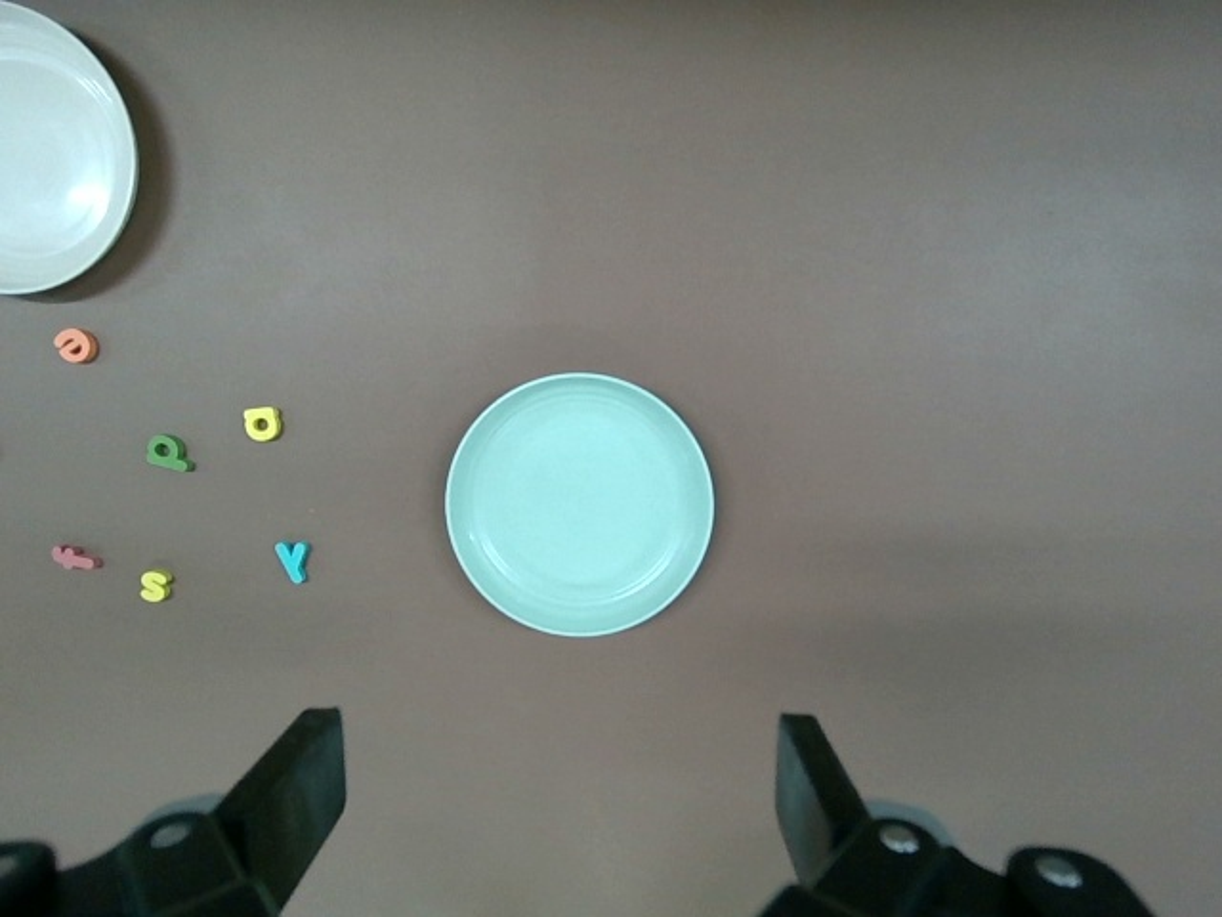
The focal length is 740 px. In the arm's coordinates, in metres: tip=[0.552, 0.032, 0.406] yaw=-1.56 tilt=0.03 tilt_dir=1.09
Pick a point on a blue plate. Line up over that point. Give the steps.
Blue plate: at (579, 488)
Going straight down, the gripper lands at: (610, 485)
Error right in the picture ≈ -0.024 m
Error up in the picture ≈ -0.002 m
Picture right, in the arm's axes = (cos(yaw), sin(yaw)) = (cos(-1.56), sin(-1.56)) = (0.011, -1.000)
Picture up, in the arm's axes = (-sin(yaw), cos(yaw)) = (1.000, 0.011)
Move = error right × picture right + error up × picture up = -0.024 × (0.011, -1.000) + (-0.002) × (1.000, 0.011) = (-0.002, 0.024) m
New position = tip + move = (0.552, 0.032) + (-0.002, 0.024) = (0.550, 0.056) m
Distance to move = √((-0.002)² + 0.024²) = 0.024 m
Already lined up (within 0.02 m)? 0.024 ≥ 0.02, so no
